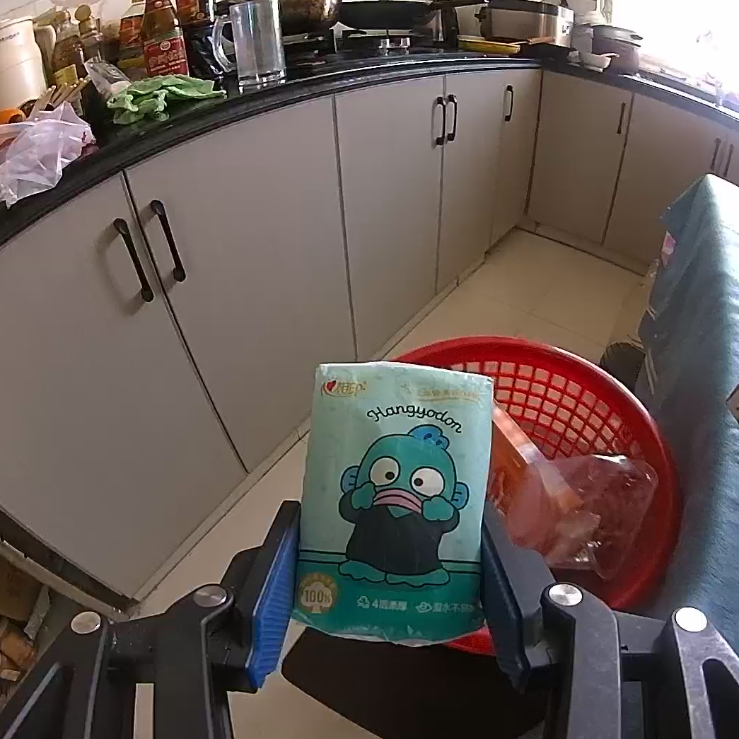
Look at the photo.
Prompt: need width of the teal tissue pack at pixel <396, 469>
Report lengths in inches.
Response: Approximately 1.8 inches.

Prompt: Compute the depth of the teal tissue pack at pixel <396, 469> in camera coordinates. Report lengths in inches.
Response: Approximately 4.2 inches.

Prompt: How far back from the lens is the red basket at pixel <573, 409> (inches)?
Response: Approximately 11.5 inches.

